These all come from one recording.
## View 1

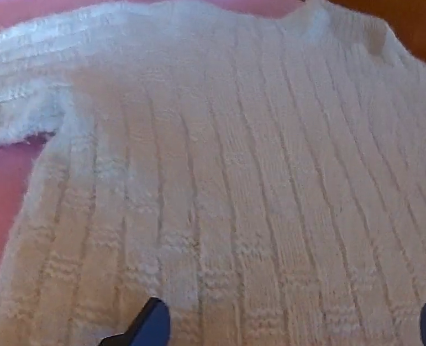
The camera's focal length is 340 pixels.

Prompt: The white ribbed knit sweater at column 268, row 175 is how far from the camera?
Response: 0.184 m

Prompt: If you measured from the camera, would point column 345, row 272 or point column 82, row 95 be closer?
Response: point column 345, row 272

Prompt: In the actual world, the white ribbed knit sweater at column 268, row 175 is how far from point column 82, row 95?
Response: 0.128 m

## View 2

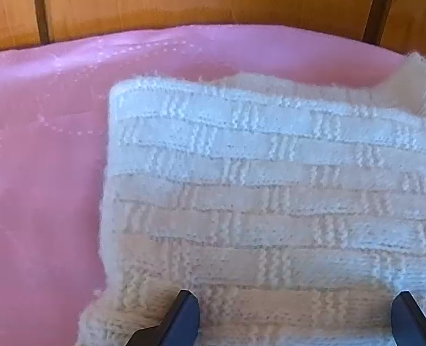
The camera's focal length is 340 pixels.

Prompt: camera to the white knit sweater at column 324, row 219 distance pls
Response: 0.129 m

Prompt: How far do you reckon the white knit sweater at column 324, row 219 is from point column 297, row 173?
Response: 0.028 m

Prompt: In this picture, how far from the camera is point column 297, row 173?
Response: 0.149 m

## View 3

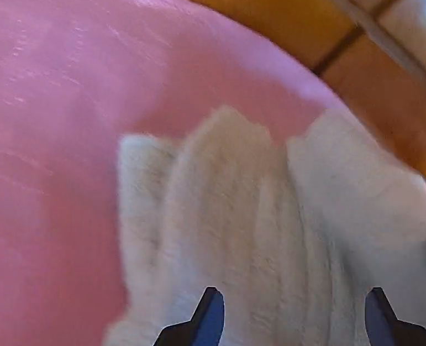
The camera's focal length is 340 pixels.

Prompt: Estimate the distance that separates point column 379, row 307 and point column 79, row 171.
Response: 0.189 m

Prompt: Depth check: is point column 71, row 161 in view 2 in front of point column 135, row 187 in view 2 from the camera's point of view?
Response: nope

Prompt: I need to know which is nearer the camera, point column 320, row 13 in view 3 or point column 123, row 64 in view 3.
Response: point column 123, row 64 in view 3

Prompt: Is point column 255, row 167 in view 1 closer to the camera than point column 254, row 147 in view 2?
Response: nope

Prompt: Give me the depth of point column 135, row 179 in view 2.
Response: 0.154 m

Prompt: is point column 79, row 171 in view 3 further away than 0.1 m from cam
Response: yep

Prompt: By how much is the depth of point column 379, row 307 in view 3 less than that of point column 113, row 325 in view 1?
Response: 0.027 m

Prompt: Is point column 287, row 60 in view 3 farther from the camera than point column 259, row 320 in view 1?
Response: yep

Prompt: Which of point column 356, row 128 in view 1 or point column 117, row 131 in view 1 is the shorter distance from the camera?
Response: point column 117, row 131 in view 1

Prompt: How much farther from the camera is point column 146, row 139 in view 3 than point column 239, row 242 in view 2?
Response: 0.122 m

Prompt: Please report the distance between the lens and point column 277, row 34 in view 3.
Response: 0.526 m

